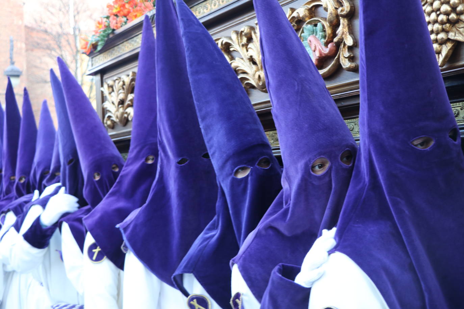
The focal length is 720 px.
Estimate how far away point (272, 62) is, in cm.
229.1
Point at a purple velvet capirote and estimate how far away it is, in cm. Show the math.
Position in the image: (136, 160)
Opposite edges: (110, 260), (147, 15)
Size in pixels = sqrt((147 - 110)^2 + (260 - 15)^2) = 248 px
Physical size ≈ 101.7 cm
Depth = focal length * physical size / size in pixels = 720 * 101.7 / 248 = 295.3 cm
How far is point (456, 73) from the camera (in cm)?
243.4
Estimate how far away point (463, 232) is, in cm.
209.2
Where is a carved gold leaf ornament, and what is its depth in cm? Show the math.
Position in the image: (248, 55)
Opposite edges: (234, 30), (262, 91)
Size in pixels = sqrt((262 - 234)^2 + (91 - 30)^2) = 67 px
Physical size ≈ 28.6 cm
Depth = focal length * physical size / size in pixels = 720 * 28.6 / 67 = 307.3 cm
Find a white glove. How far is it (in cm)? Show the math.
Position in the image: (316, 259)
Opposite edges: (302, 285), (333, 227)
Size in pixels = sqrt((333 - 302)^2 + (285 - 227)^2) = 66 px
Physical size ≈ 19.3 cm
Depth = focal length * physical size / size in pixels = 720 * 19.3 / 66 = 210.5 cm
